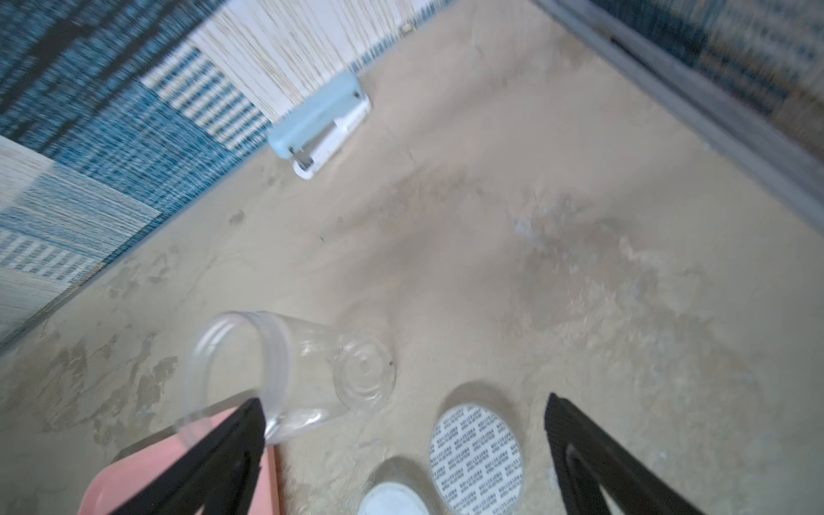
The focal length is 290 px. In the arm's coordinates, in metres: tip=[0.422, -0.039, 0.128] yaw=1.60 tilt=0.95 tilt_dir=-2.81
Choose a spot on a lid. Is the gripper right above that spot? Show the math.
Lid: at (476, 462)
Spot straight below the gripper: (469, 409)
Offset right in the image ~ 0.002 m
Offset up in the image ~ -0.026 m
Image right, in the arm's axes = (cos(yaw), sin(yaw)) = (cos(1.60), sin(1.60)) = (-0.029, 1.000)
Image up, in the arm's axes = (-sin(yaw), cos(yaw)) = (-1.000, -0.029)
Move = offset right * image right + offset up * image up = 0.002 * (-0.029, 1.000) + (-0.026) * (-1.000, -0.029) = (0.026, 0.003) m
Target = tip + move = (0.422, -0.039) + (0.026, 0.003) = (0.448, -0.036) m
Distance to move = sqrt(0.026**2 + 0.003**2) = 0.026 m
Lined up (within 0.02 m)? 0.026 >= 0.02, so no
